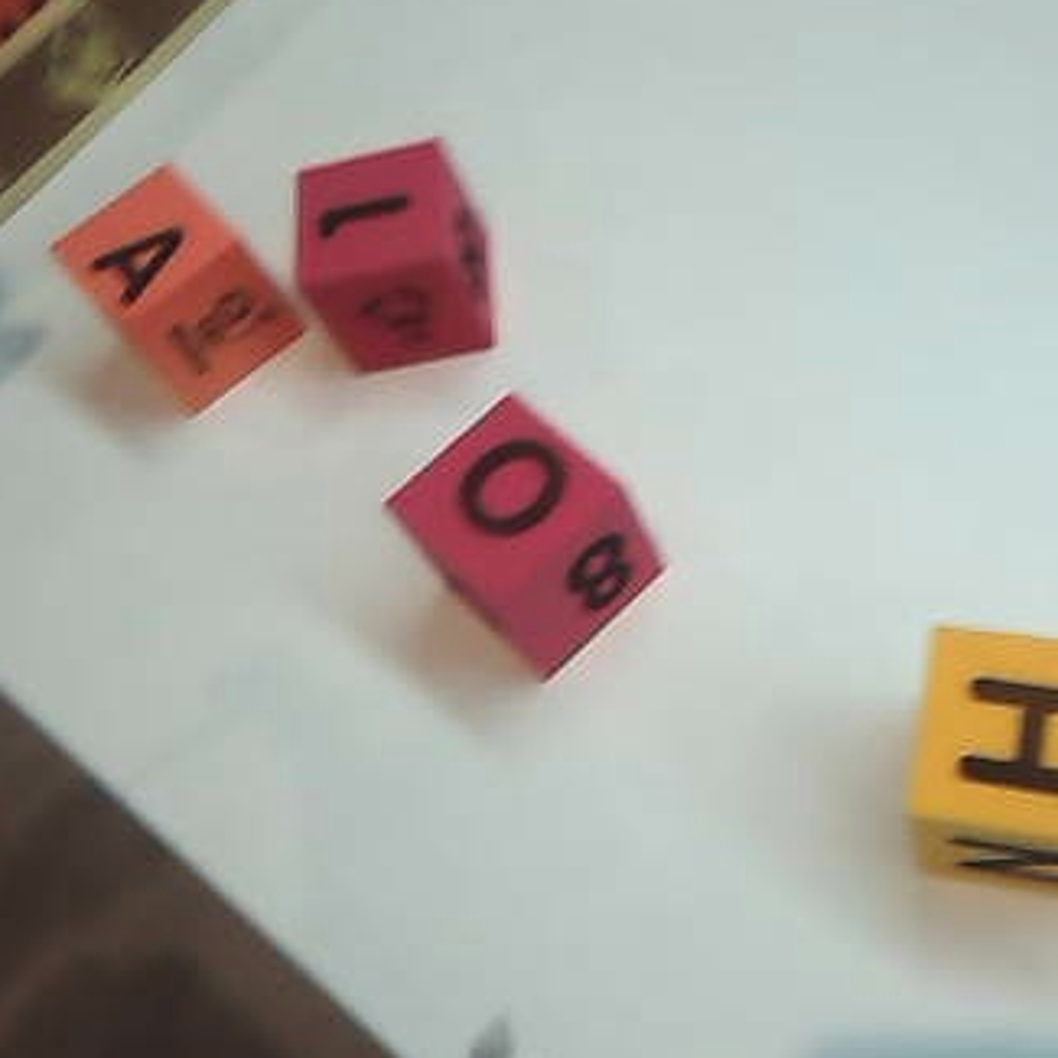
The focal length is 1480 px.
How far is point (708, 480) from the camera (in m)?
0.443
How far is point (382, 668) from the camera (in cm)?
43.5
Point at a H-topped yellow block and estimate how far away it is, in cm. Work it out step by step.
Location: (1027, 734)
Opposite edges: (1013, 886), (1042, 640)
Apparent span = √((1042 - 1013)² + (886 - 640)²) = 248 px
Physical span ≈ 6.1 cm
Distance from the camera = focal length × physical span / apparent span = 1480 × 6.1 / 248 = 36.4 cm
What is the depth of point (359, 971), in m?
0.395
